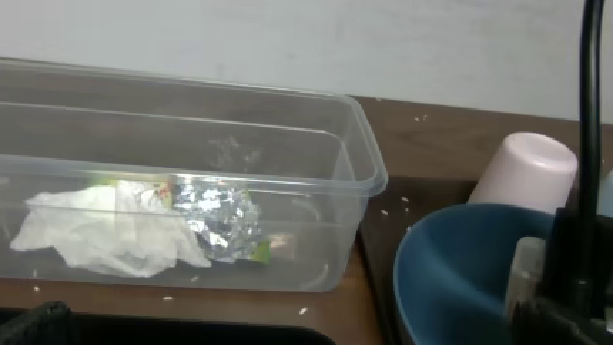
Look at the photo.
**Question:** If I'm facing the camera, should I look to my left or right of the silver foil to find the white tissue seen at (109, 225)?
**Answer:** right

**Question:** After a left-right flip of the picture, where would the white tissue sit relative to the silver foil: right or left?
**Answer:** right

